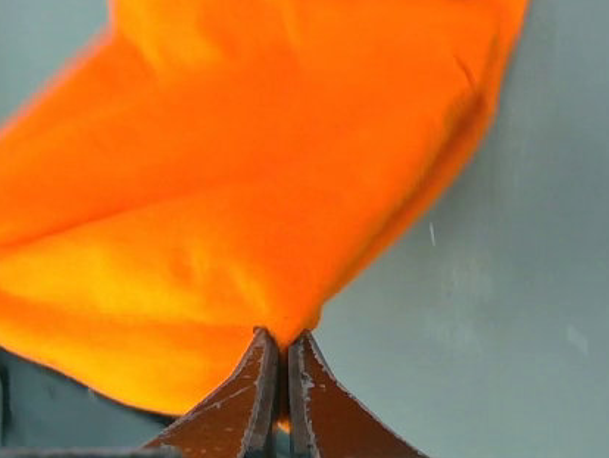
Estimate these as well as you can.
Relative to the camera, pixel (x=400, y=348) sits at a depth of 11 in.
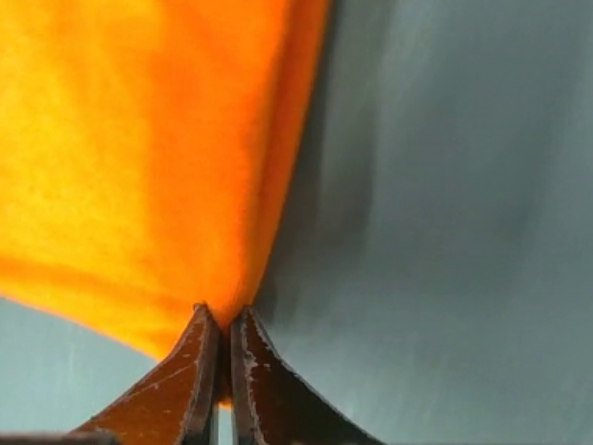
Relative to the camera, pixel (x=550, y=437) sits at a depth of 6 in.
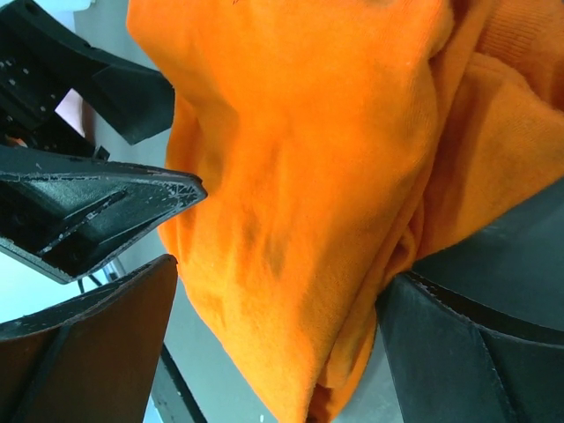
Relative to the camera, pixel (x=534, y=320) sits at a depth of 4 in.
